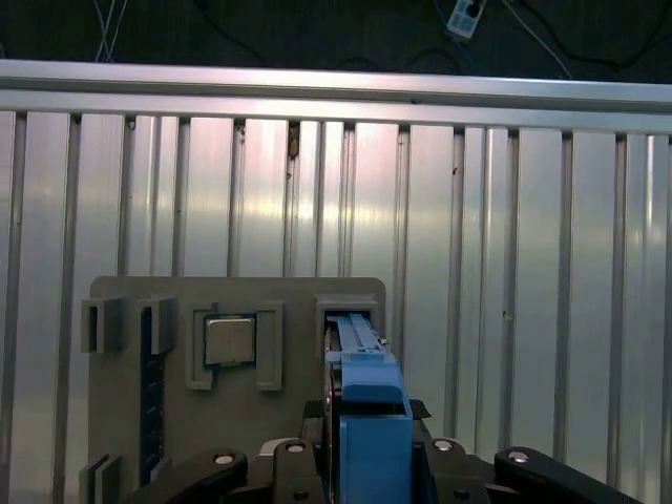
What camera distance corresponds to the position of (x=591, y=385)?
0.978 feet

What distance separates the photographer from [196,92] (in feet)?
1.00

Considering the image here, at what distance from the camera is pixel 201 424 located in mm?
288

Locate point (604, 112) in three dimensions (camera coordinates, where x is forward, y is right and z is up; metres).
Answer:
(0.301, 0.197, 0.106)

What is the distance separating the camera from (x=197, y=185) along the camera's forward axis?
301mm

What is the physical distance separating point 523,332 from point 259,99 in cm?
25.5

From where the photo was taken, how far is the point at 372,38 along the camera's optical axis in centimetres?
116.9

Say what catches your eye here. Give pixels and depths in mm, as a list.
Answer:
- small processor chip [230,342]: 280 mm

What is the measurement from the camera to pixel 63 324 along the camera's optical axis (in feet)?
0.97

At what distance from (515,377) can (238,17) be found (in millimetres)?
1233

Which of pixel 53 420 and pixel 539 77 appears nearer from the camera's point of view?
pixel 53 420

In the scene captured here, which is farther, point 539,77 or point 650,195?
point 539,77

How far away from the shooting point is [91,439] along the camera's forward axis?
0.940ft

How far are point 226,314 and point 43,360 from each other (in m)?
0.14

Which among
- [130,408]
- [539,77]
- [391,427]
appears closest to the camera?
[391,427]

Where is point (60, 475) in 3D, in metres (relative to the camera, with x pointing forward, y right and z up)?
(0.295, -0.197, -0.156)

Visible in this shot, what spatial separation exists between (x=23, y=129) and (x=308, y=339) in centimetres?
26.1

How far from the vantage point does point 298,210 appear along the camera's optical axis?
0.988ft
